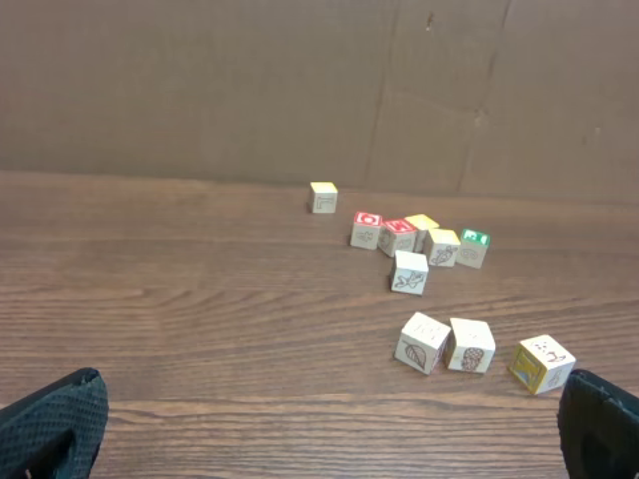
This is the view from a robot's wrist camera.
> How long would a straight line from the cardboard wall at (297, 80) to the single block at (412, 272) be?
Approximately 30.2 centimetres
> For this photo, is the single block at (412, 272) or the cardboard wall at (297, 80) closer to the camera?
The single block
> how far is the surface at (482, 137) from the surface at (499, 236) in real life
Approximately 15.7 centimetres
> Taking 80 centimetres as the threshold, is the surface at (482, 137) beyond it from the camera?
Nope
